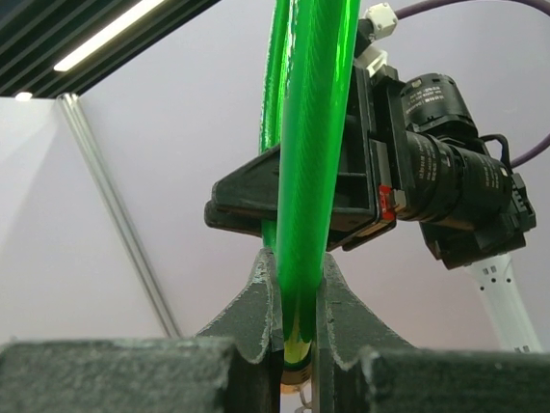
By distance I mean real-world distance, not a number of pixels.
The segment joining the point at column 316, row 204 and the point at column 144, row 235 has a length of 102.2 centimeters.
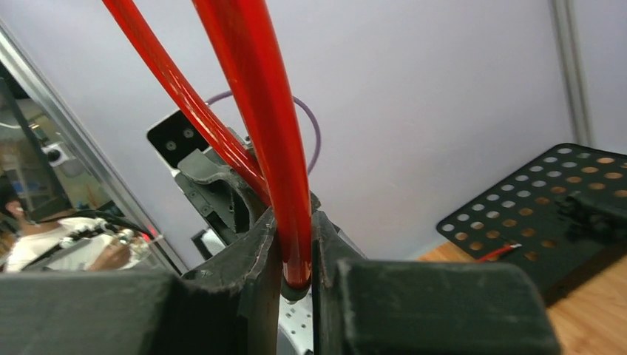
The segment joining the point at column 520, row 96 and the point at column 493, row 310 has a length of 89.1 centimeters.
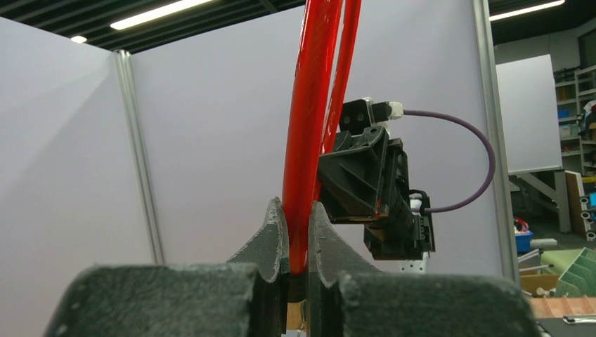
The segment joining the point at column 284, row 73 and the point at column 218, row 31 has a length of 23.6 centimeters.
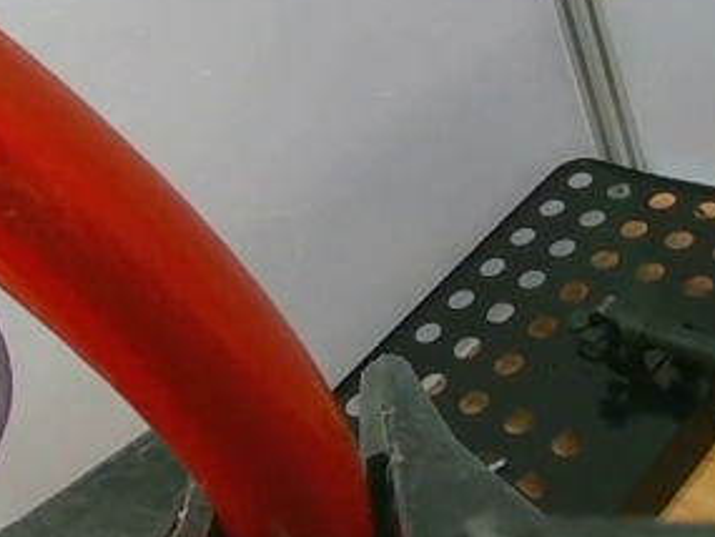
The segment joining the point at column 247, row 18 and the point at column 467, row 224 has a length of 29.6 centimeters.
